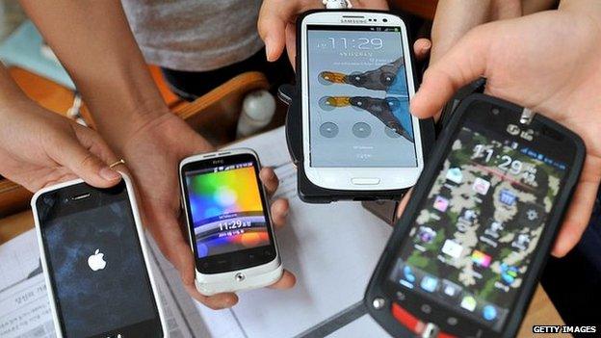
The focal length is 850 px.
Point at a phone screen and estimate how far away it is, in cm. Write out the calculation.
Pixel: (482, 221)
Endpoints: (443, 306), (530, 129)
Size in pixels = √((530 - 443)² + (306 - 129)²) = 197 px
Real size ≈ 8.3 cm
Distance = focal length · real size / size in pixels = 850 · 8.3 / 197 = 35.8 cm
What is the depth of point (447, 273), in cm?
35.0
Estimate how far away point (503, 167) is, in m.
0.36
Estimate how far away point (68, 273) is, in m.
0.38
